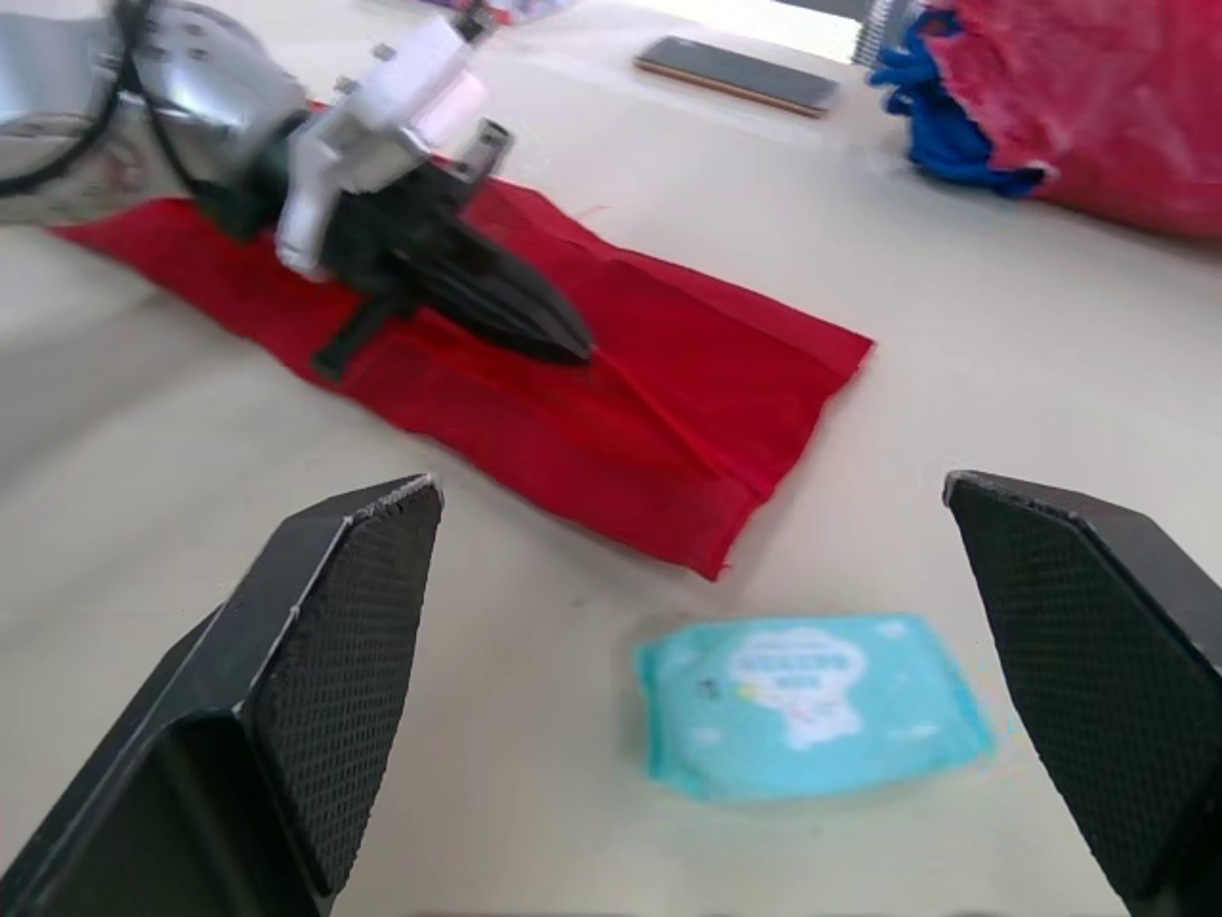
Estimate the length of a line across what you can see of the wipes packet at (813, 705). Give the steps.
Actual span ≈ 4.8 cm
Opposite edges: (806, 618), (822, 795)
Span in the image = √((822 - 806)² + (795 - 618)²) = 178 px
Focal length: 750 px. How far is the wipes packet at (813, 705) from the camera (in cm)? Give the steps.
Distance from the camera = focal length · actual span / span in the image = 750 · 4.8 / 178 = 20.2 cm
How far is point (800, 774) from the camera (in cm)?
20.0
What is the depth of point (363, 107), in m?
0.23
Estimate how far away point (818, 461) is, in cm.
29.8
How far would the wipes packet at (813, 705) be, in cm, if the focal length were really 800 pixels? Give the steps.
Distance from the camera = focal length · actual span / span in the image = 800 · 4.8 / 178 = 21.6 cm
